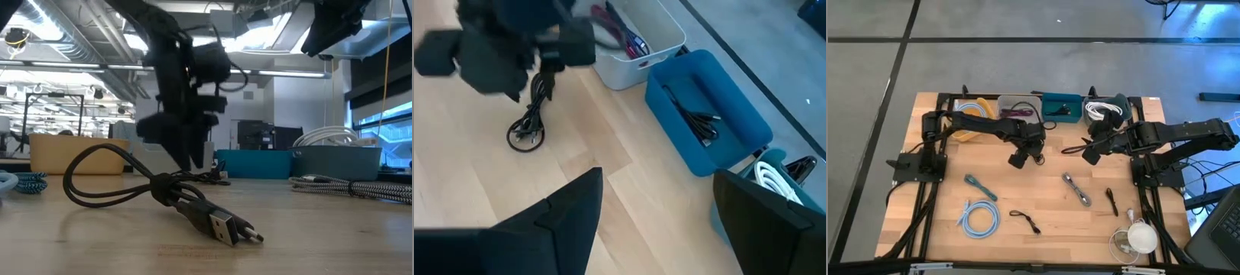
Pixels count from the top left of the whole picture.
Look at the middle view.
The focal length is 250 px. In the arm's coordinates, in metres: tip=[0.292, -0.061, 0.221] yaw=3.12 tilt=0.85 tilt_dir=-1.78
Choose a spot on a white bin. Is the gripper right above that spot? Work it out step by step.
White bin: at (639, 31)
Spot straight below the gripper: (606, 232)
Gap right in the image ≈ 0.040 m
Gap up in the image ≈ 0.366 m
Image right, in the arm's axes = (cos(yaw), sin(yaw)) = (cos(3.12), sin(3.12)) = (-1.000, 0.022)
Image up, in the arm's axes = (-sin(yaw), cos(yaw)) = (-0.022, -1.000)
Move = gap right × image right + gap up × image up = 0.040 × (-1.000, 0.022) + 0.366 × (-0.022, -1.000) = (-0.048, -0.365) m
Target = tip + move = (0.292, -0.061) + (-0.048, -0.365) = (0.244, -0.426) m
Distance to move = √((-0.048)² + (-0.365)²) = 0.368 m
Lined up (within 0.02 m)? 0.368 ≥ 0.02, so no
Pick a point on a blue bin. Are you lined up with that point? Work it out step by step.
Blue bin: at (710, 122)
Spot straight below the gripper: (606, 232)
Gap right in the image ≈ 0.165 m
Gap up in the image ≈ 0.180 m
Image right, in the arm's axes = (cos(yaw), sin(yaw)) = (cos(3.12), sin(3.12)) = (-1.000, 0.022)
Image up, in the arm's axes = (-sin(yaw), cos(yaw)) = (-0.022, -1.000)
Move = gap right × image right + gap up × image up = 0.165 × (-1.000, 0.022) + 0.180 × (-0.022, -1.000) = (-0.169, -0.176) m
Target = tip + move = (0.292, -0.061) + (-0.169, -0.176) = (0.123, -0.237) m
Distance to move = √((-0.169)² + (-0.176)²) = 0.244 m
Lined up (within 0.02 m)? 0.244 ≥ 0.02, so no
